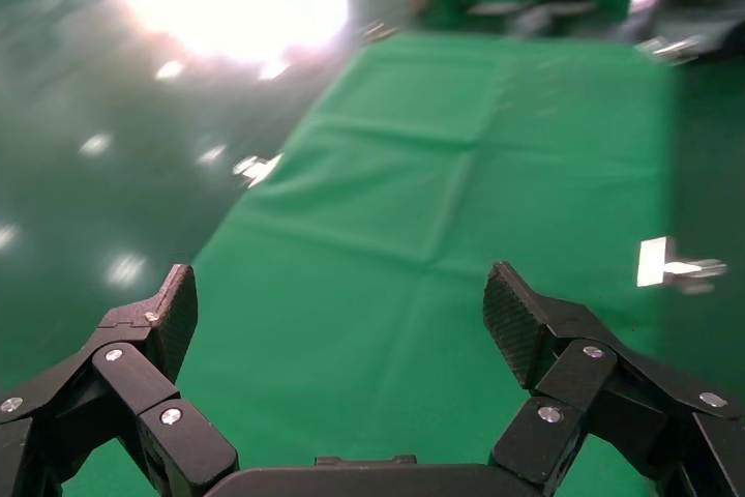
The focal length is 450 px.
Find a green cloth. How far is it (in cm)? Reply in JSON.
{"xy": [475, 155], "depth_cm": 70.8}
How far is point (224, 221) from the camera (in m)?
0.682
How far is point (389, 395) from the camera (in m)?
0.503
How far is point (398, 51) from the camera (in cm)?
91.5
